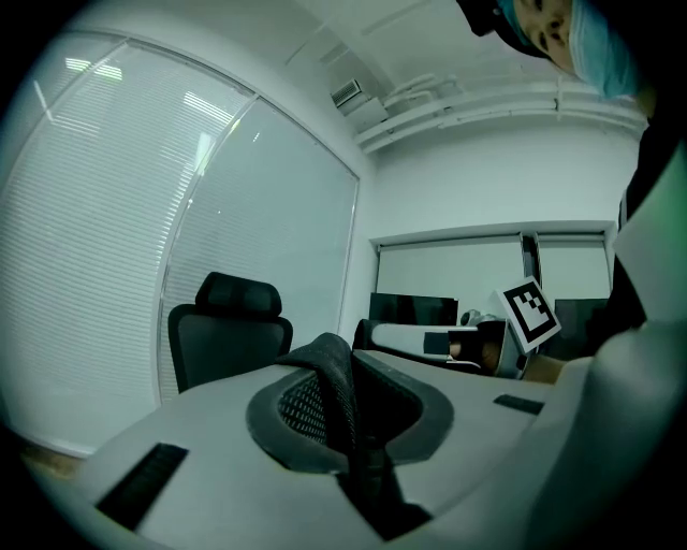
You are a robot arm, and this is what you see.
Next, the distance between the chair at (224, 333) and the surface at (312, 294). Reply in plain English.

About 0.65 metres apart.

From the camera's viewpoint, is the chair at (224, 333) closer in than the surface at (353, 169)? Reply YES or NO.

YES

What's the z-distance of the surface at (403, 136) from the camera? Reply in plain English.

Close to 1.42 metres.

